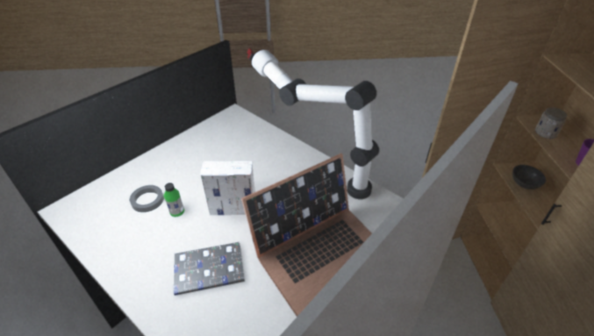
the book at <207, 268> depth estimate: 3.9 feet.
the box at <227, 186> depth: 4.1 feet.
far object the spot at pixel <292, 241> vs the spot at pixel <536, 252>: The spot at pixel <536, 252>.
